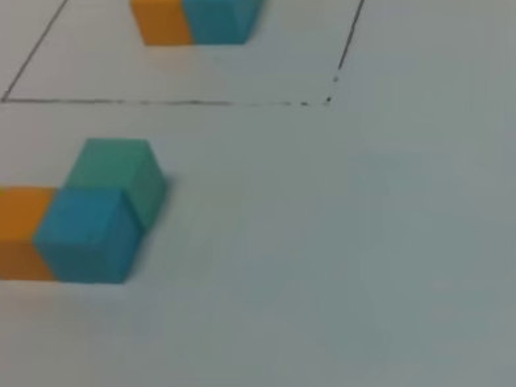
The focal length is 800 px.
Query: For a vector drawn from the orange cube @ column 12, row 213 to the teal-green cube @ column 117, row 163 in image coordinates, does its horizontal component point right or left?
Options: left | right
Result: right
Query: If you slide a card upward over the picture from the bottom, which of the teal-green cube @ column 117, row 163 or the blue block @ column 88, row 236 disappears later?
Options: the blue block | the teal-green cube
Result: the teal-green cube
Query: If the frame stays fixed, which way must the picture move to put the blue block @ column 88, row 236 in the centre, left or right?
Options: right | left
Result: right
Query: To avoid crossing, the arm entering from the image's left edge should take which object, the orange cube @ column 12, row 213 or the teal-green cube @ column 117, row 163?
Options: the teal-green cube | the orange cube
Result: the orange cube
